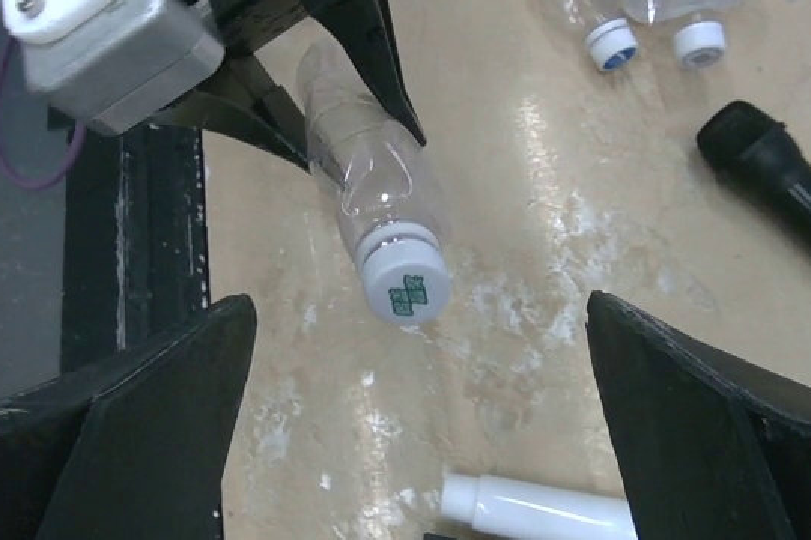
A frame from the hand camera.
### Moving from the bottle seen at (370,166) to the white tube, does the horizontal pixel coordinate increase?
Yes.

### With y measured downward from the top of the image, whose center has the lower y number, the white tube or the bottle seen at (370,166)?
The bottle.

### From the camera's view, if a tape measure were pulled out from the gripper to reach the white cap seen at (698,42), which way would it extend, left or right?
Right.

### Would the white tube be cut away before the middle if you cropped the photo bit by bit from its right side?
Yes.

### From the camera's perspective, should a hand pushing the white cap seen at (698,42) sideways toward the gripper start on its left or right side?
Right.

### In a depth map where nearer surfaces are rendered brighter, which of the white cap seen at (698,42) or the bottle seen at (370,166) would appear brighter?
The bottle.

